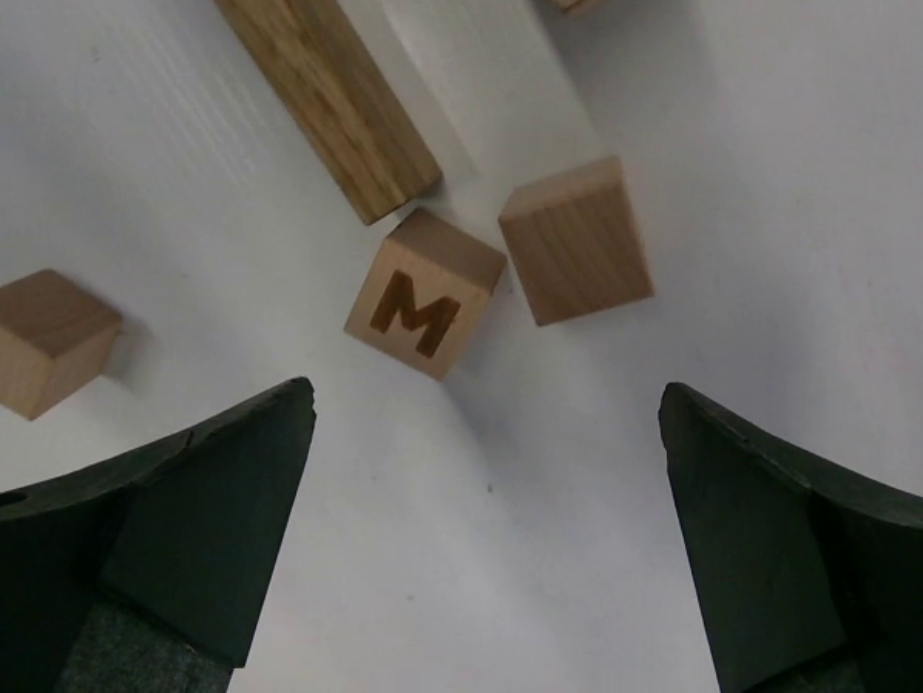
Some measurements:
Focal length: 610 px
> If the block at [286, 14] drifted to the right in the image and the cube at [59, 331] didn't move, would the two get closer horizontally?
no
> Would the block at [286, 14] need a longer hook than the cube at [59, 331] to pull it in to the camera?
no
> Towing the cube at [59, 331] and the block at [286, 14] away from the lens together, is the cube at [59, 331] the trailing one?
no
> Which of the two gets the smaller horizontal pixel coordinate, the cube at [59, 331] or the block at [286, 14]?
the cube
